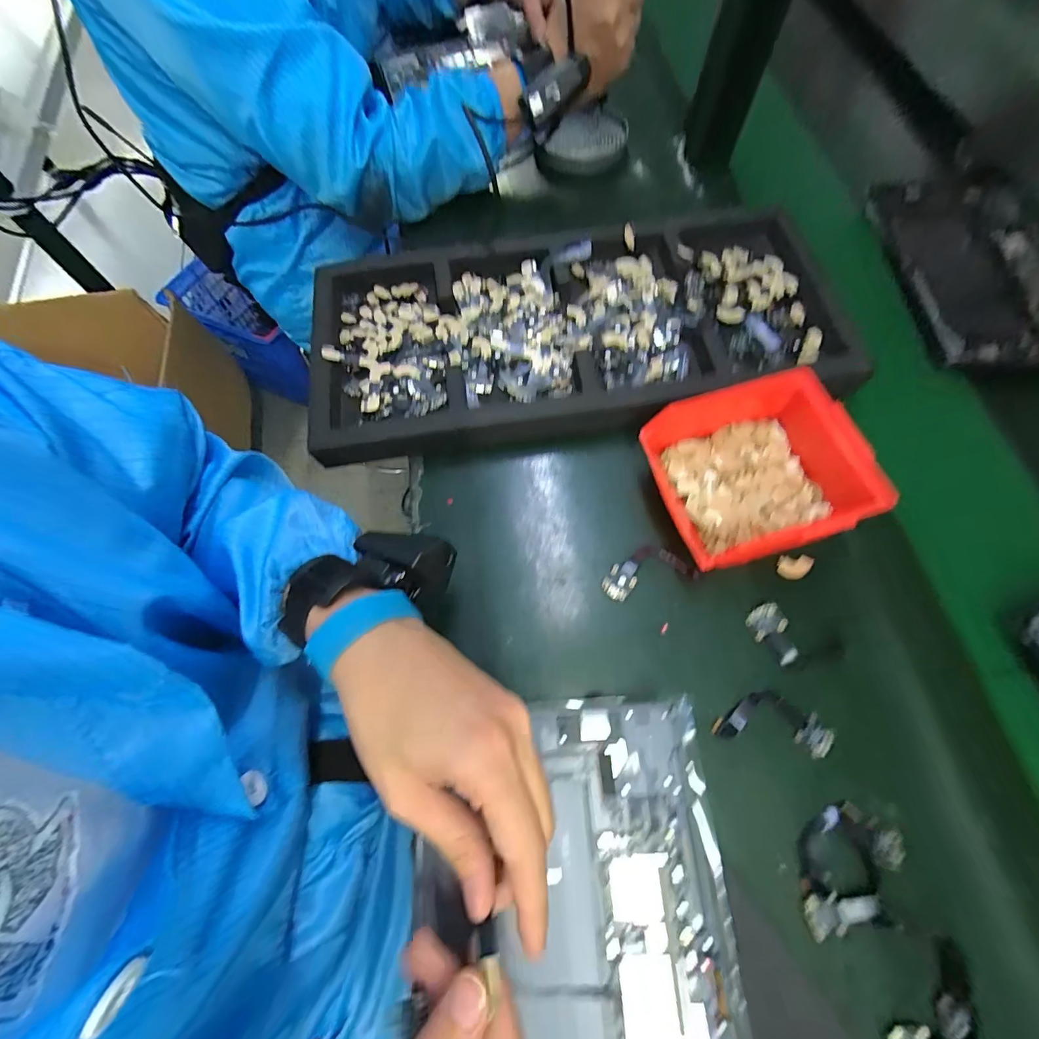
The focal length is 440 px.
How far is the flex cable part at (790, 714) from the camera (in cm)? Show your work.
Edge pixels: (716, 719), (834, 746)
Actual size: about 8.2 cm
Size in the image = sqrt((834 - 716)^2 + (746 - 719)^2) = 121 px
Depth = focal length * actual size / size in the image = 440 * 8.2 / 121 = 29.8 cm
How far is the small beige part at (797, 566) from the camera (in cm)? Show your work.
Edge pixels: (776, 565), (813, 565)
Actual size: about 2.9 cm
Size in the image = 813 - 776 = 37 px
Depth = focal length * actual size / size in the image = 440 * 2.9 / 37 = 34.5 cm
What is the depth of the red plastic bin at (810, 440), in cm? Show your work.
Edge pixels: (662, 502), (860, 430)
Actual size: about 16.2 cm
Size in the image = sqrt((860 - 662)^2 + (502 - 430)^2) = 211 px
Depth = focal length * actual size / size in the image = 440 * 16.2 / 211 = 33.8 cm
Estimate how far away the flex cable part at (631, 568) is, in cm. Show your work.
Edge pixels: (601, 590), (687, 562)
Actual size: about 7.0 cm
Size in the image = sqrt((687 - 601)^2 + (590 - 562)^2) = 90 px
Depth = focal length * actual size / size in the image = 440 * 7.0 / 90 = 34.2 cm
